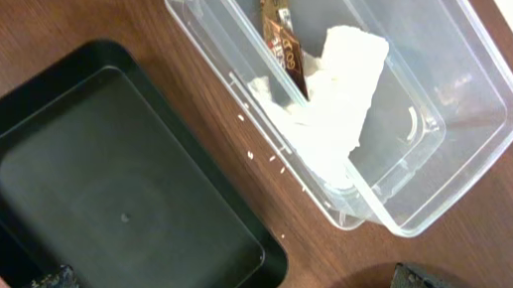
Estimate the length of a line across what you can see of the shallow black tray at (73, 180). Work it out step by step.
Real span ≈ 19.5 cm
Edge pixels: (15, 287), (198, 144)
Span in the image = √((198 − 15)² + (287 − 144)²) = 232 px
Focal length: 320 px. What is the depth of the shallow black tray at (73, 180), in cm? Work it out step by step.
Depth = focal length × real span ÷ span in the image = 320 × 19.5 ÷ 232 = 26.9 cm
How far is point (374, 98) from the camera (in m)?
0.373
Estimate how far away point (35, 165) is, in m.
0.291
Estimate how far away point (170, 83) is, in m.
0.322
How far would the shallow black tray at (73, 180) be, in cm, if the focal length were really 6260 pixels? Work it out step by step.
Depth = focal length × real span ÷ span in the image = 6260 × 19.5 ÷ 232 = 526.2 cm
